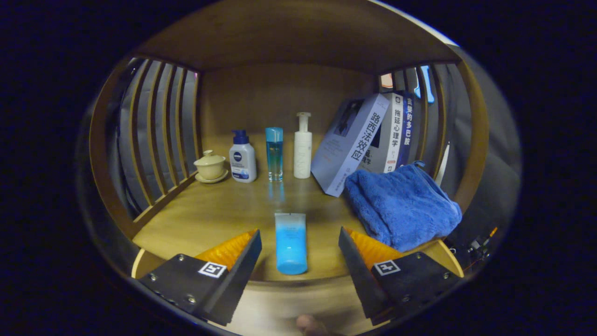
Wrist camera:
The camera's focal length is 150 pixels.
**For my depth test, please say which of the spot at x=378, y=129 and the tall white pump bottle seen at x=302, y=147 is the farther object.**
the tall white pump bottle seen at x=302, y=147

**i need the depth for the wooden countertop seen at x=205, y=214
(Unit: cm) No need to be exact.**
21 cm

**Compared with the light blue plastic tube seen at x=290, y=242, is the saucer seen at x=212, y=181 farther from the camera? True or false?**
true

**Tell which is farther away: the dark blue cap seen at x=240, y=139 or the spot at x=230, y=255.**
the dark blue cap seen at x=240, y=139

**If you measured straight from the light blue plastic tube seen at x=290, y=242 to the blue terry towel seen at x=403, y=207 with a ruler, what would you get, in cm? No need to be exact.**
15 cm

